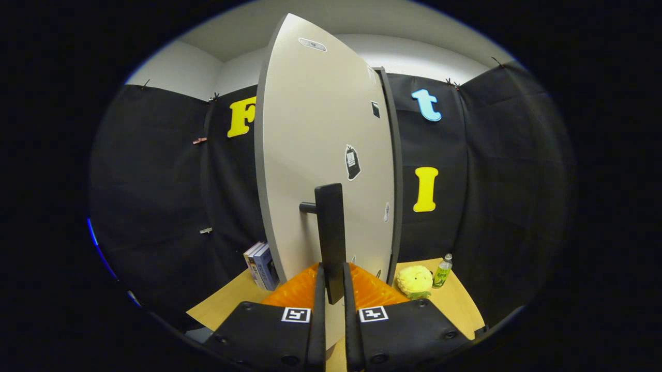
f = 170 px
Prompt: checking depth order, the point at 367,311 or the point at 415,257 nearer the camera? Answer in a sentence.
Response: Between the point at 367,311 and the point at 415,257, the one that comes first in depth is the point at 367,311.

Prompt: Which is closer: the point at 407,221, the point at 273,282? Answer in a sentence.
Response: Out of the point at 407,221 and the point at 273,282, closest to the camera is the point at 273,282.

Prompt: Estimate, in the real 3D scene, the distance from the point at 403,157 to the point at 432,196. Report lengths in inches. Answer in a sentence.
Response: The straight-line distance between the point at 403,157 and the point at 432,196 is 11.9 inches.

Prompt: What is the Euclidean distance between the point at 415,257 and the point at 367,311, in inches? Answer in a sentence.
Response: The distance separating the point at 415,257 and the point at 367,311 is roughly 41.8 inches.

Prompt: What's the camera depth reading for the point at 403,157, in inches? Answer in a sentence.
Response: From the lens, the point at 403,157 is about 33.0 inches away.

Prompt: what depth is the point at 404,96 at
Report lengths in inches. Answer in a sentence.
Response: Seen from the camera, the point at 404,96 lies at a depth of 30.3 inches.

